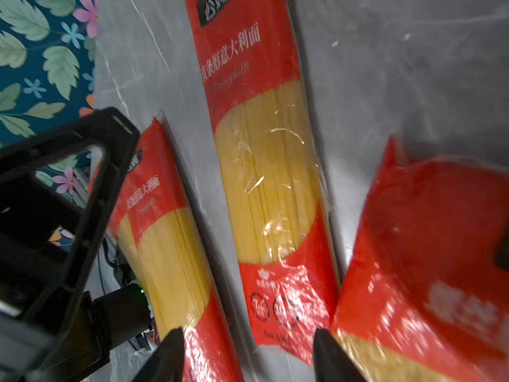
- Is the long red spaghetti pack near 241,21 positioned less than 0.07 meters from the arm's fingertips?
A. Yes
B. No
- B.
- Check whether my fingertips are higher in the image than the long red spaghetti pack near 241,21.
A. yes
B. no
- B.
